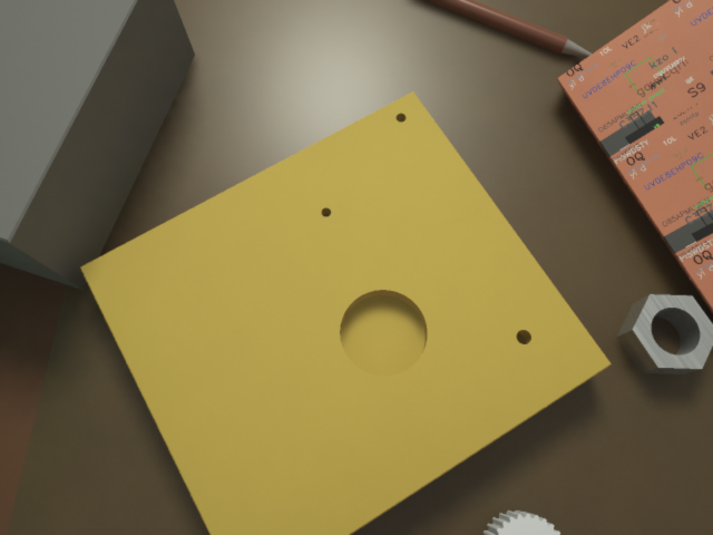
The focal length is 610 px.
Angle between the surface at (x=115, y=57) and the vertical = 1°
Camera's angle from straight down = 18°
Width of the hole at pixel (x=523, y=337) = 0.6 centimetres
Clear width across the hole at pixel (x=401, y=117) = 0.5 centimetres
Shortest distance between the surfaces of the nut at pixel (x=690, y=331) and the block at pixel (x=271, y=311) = 1.9 centimetres
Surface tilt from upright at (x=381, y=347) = 90°
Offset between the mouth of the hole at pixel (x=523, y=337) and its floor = 0.9 centimetres
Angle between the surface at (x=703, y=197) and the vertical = 59°
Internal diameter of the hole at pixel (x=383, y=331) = 3.7 centimetres
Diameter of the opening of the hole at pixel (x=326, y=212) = 0.4 centimetres
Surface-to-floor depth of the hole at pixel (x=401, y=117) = 0.7 centimetres
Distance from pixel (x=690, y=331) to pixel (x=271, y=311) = 18.5 centimetres
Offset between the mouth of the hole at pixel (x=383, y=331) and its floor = 0.9 centimetres
